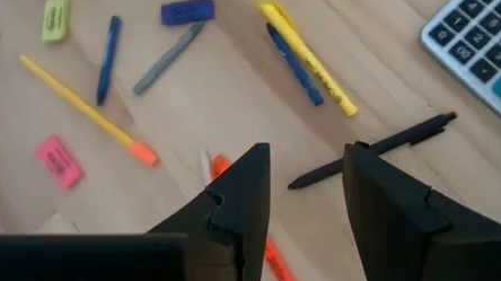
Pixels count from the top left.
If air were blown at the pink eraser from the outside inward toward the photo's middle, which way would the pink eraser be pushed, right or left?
right
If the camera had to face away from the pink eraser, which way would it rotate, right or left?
right
